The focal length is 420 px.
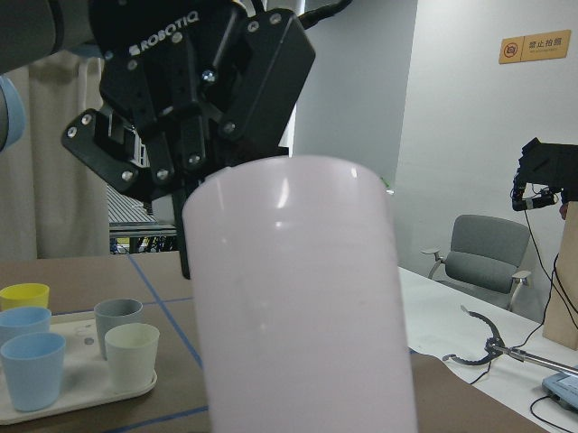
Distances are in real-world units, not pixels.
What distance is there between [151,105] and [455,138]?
304.7 centimetres

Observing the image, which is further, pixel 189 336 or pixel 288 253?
pixel 189 336

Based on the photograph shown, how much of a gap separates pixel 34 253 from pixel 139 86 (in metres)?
1.770

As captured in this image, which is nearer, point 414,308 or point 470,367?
point 470,367

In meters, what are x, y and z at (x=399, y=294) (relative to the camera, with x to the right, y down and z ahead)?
(0.033, 0.024, 0.124)

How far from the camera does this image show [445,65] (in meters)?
2.978

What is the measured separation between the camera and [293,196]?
11.1 cm

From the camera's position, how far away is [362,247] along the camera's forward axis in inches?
4.51

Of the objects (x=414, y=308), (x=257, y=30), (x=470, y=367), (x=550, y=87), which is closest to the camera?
(x=257, y=30)

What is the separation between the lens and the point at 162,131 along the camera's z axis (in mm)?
177

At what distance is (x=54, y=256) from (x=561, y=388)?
1800 mm

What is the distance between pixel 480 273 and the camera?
100.36 inches

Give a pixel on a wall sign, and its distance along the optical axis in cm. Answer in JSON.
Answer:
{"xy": [538, 45], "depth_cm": 244.6}

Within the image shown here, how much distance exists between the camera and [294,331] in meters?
0.104

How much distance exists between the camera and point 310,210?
0.364 ft

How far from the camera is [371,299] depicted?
11.2 cm

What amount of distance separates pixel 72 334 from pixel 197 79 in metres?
0.757

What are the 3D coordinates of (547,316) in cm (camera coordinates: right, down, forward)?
(73.1, 28.7, 118.2)
